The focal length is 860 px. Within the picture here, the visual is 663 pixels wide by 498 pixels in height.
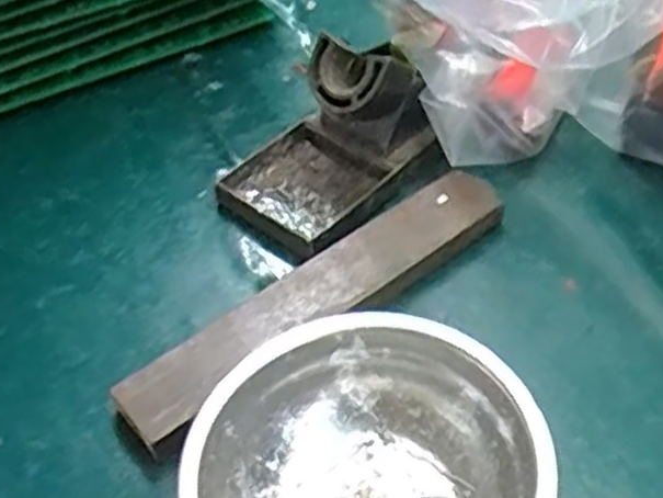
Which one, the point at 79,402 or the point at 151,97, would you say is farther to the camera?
the point at 151,97

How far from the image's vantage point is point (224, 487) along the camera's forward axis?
31.9cm

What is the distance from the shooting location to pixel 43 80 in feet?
1.675

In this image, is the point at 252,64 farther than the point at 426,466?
Yes

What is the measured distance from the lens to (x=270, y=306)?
38.1 centimetres

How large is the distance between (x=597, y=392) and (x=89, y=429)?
21.4cm

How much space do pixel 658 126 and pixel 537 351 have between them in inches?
5.52

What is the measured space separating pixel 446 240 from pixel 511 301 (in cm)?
4.1

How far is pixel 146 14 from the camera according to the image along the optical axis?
524 mm

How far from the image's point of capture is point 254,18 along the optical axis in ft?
1.803

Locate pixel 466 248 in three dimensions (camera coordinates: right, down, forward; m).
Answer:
(0.066, 0.000, 0.416)

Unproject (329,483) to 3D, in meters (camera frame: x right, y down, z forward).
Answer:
(-0.001, 0.092, 0.340)

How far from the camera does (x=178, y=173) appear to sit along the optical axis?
1.527 ft

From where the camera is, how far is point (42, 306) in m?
0.411

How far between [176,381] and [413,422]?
3.91 inches

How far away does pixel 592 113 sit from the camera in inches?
17.90

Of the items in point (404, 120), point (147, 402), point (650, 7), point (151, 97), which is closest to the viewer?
point (650, 7)

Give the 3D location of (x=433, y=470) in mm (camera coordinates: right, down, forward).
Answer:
(40, 87, 339)

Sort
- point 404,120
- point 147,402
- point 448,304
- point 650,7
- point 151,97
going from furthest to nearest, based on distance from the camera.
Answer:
1. point 151,97
2. point 404,120
3. point 448,304
4. point 147,402
5. point 650,7

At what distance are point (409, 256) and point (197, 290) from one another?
102mm

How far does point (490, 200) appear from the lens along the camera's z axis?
419 millimetres

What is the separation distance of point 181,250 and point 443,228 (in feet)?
0.427

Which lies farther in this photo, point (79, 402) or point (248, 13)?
point (248, 13)
